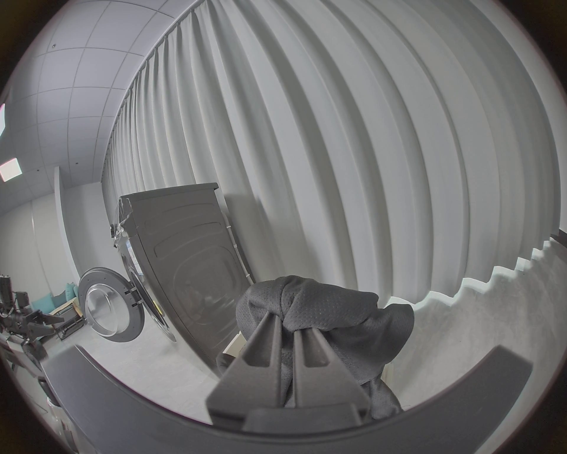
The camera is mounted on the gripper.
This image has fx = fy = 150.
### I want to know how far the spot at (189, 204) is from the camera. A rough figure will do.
53 cm

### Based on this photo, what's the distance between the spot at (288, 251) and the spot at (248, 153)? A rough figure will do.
51 cm

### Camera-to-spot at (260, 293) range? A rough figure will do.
9 cm

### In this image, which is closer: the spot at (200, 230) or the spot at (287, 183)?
the spot at (200, 230)

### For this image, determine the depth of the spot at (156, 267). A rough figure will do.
38 cm

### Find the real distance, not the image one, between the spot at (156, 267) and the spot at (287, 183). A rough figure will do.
64 cm

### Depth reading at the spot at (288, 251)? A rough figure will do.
76 cm

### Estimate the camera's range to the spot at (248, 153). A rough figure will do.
68 cm

